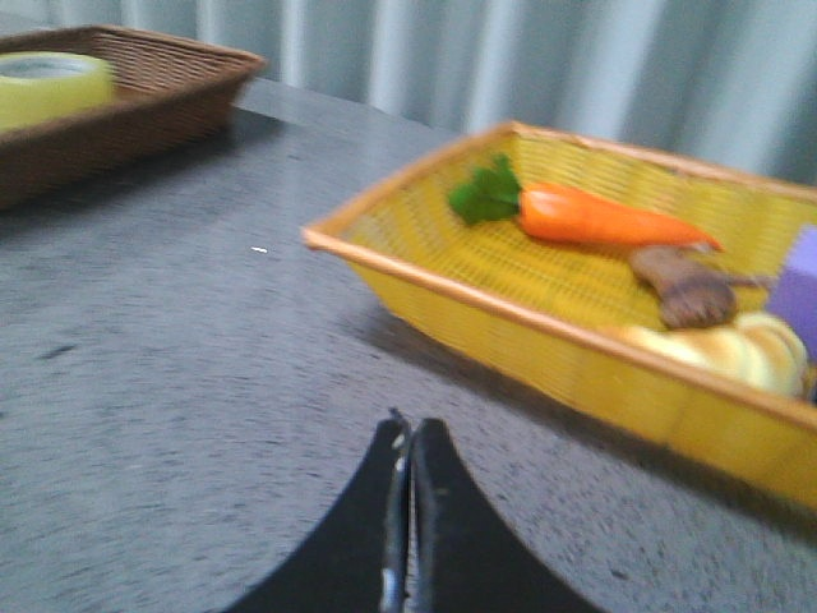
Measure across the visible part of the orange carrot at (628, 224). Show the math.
Physical size ≈ 13.6 cm
Opposite edges: (520, 207), (715, 239)
Size in the image = √((715 - 520)² + (239 - 207)²) = 198 px
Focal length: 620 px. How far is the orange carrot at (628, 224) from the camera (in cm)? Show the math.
Depth = focal length · physical size / size in the image = 620 · 13.6 / 198 = 42.6 cm
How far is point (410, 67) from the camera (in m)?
0.73
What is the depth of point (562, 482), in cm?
28.8
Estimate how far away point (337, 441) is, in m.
0.29
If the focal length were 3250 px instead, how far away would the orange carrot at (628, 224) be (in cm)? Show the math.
Depth = focal length · physical size / size in the image = 3250 · 13.6 / 198 = 223.2 cm
